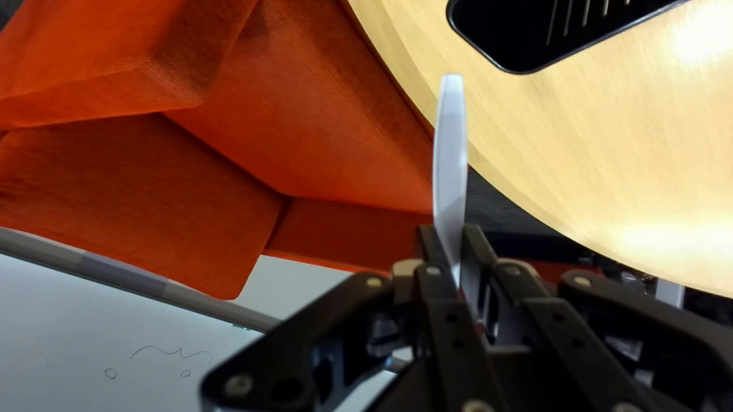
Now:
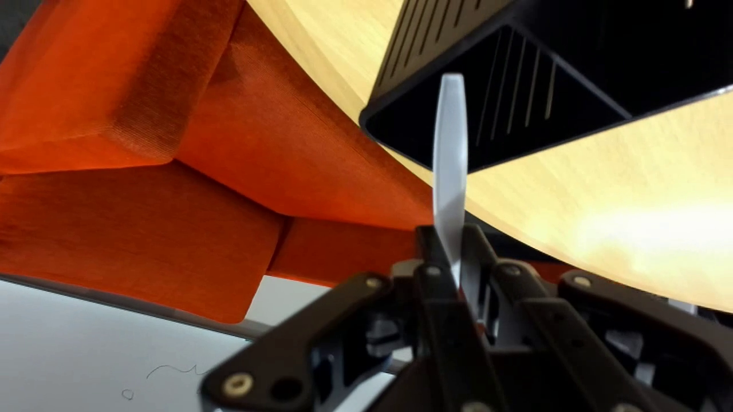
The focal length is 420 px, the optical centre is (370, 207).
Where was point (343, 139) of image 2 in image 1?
[360, 107]
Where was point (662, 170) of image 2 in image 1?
[682, 128]
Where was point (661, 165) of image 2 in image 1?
[682, 122]
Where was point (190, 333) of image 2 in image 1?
[177, 315]
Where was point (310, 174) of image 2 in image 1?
[321, 145]
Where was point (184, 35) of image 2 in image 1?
out of view
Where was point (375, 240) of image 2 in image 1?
[376, 220]
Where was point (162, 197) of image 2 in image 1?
[167, 164]
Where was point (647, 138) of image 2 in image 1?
[673, 90]
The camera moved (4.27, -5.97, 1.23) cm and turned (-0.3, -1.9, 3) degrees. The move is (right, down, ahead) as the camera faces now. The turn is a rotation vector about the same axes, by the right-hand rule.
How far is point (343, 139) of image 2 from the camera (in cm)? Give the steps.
Same point in image 1: (360, 107)
Lens distortion: small
Corrected for the turn = (360, 107) rotated by (0.3, 1.9, -3) degrees = (369, 105)
Disparity in y = 105 - 139 = -34 px
Pixels from centre = 105 - 207 = -102 px
Depth = (focal length * move down - pixels from centre * move ahead) / disparity = (420 * (-5.97) - (-102) * 1.23) / (-34) = (-2507.4 - (-125.46)) / (-34) = -2381.94 / (-34) = 70.1 cm
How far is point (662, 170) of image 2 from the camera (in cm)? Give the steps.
Same point in image 1: (682, 128)
Lens distortion: small
Corrected for the turn = (682, 128) rotated by (0.3, 1.9, -3) degrees = (700, 107)
Disparity in y = 107 - 170 = -63 px
Pixels from centre = 107 - 207 = -100 px
Depth = (focal length * move down - pixels from centre * move ahead) / disparity = (420 * (-5.97) - (-100) * 1.23) / (-63) = (-2507.4 - (-123)) / (-63) = -2384.4 / (-63) = 37.8 cm
